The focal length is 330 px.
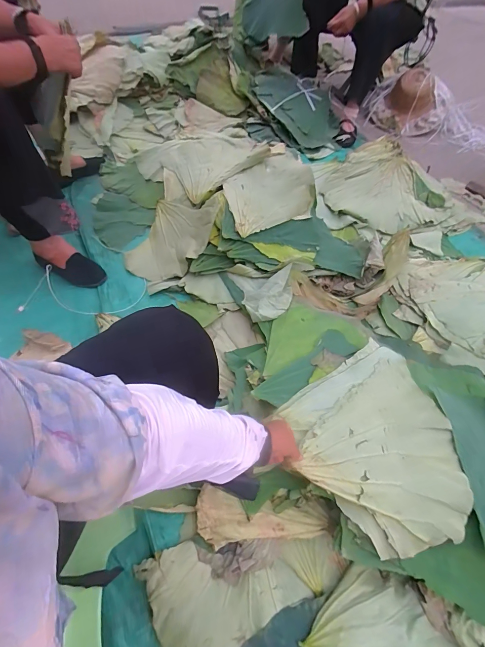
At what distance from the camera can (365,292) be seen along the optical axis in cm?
91.9

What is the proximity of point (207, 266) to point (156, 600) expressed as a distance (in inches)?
29.79

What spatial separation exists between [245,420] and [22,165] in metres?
0.923

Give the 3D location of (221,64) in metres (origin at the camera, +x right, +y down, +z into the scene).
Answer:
(-0.088, -1.108, 1.398)

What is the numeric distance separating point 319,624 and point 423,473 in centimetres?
32.7

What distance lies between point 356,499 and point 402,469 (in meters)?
0.100

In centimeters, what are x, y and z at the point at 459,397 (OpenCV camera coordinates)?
(44.7, 15.2, 67.2)

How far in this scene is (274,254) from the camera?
0.940 metres

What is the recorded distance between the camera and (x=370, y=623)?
1.863 feet

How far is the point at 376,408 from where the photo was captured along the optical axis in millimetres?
636

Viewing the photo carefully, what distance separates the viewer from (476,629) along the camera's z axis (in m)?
0.554

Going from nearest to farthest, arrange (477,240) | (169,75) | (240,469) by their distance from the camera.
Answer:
1. (240,469)
2. (477,240)
3. (169,75)

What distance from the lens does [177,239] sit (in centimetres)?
104.3

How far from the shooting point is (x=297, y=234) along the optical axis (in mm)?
980

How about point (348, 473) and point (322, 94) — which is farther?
point (322, 94)

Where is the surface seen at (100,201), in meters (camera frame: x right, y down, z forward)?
(-0.523, -0.450, 1.208)

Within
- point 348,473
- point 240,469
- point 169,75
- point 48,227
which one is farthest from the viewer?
point 169,75

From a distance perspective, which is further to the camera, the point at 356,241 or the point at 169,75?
the point at 169,75

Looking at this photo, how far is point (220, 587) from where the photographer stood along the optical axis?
1.935 feet

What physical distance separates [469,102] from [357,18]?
80.8cm

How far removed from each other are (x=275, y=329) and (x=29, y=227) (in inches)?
27.29

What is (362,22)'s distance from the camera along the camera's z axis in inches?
49.47

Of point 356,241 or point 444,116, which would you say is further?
point 444,116
